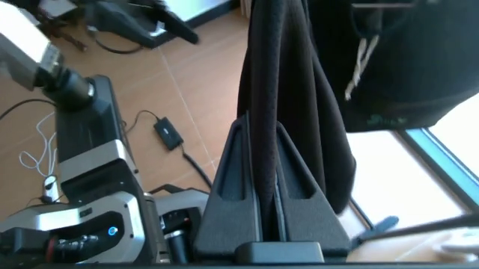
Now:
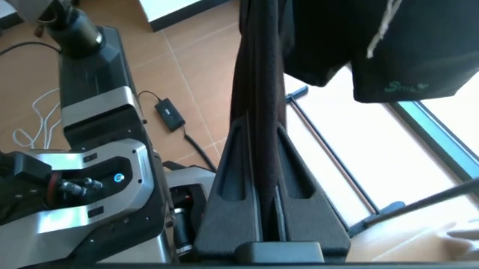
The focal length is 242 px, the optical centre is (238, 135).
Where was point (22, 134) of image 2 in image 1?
[28, 157]
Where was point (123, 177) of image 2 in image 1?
[116, 230]
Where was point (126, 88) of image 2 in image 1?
[116, 141]
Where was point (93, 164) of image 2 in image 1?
[89, 218]
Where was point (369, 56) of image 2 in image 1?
[347, 98]
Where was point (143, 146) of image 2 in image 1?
[133, 198]
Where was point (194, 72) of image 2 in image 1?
[191, 90]
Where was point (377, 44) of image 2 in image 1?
[353, 89]
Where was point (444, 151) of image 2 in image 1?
[437, 164]
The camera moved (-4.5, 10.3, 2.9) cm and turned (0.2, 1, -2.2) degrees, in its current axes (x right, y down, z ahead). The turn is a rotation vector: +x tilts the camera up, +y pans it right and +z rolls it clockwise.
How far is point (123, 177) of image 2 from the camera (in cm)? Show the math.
Match in image 1: (116, 230)
Lens distortion: small
With the camera's turn undone = (116, 230) rotated by (-0.2, -1, 2.2) degrees = (107, 227)
Shift in y = 227 - 177 = 50 px
Pixels from centre = 227 - 135 = 92 px
Depth = (focal length * move down - pixels from centre * move ahead) / shift = (242 * 10.3 - 92 * 2.9) / 50 = (2492.6 - 266.8) / 50 = 2225.8 / 50 = 44.5 cm
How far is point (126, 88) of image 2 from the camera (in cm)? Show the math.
Match in image 1: (116, 141)
Lens distortion: small
With the camera's turn undone = (116, 141) rotated by (-0.2, -1, 2.2) degrees = (110, 137)
Shift in y = 137 - 88 = 49 px
Pixels from centre = 137 - 135 = 2 px
Depth = (focal length * move down - pixels from centre * move ahead) / shift = (242 * 10.3 - 2 * 2.9) / 49 = (2492.6 - 5.8) / 49 = 2486.8 / 49 = 50.8 cm
